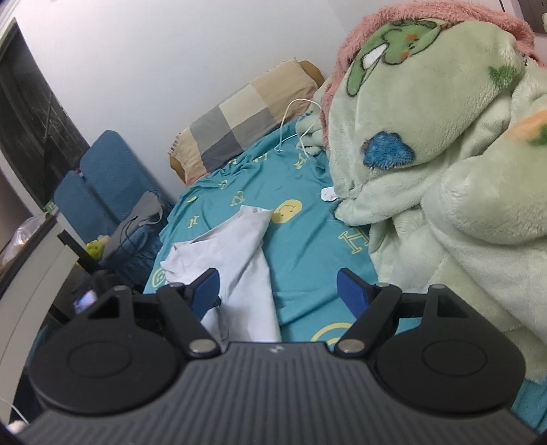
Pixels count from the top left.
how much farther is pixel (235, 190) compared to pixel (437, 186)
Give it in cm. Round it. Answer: 57 centimeters
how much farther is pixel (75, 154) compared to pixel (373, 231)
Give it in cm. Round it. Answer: 96 centimeters
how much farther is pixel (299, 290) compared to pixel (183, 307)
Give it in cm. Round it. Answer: 28 centimeters
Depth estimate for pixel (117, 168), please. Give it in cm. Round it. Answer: 128 centimeters
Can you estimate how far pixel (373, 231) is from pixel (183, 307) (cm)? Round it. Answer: 27 centimeters
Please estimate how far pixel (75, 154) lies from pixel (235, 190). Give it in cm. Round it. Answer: 136 centimeters
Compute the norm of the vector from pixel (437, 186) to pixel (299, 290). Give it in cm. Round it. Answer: 25 centimeters
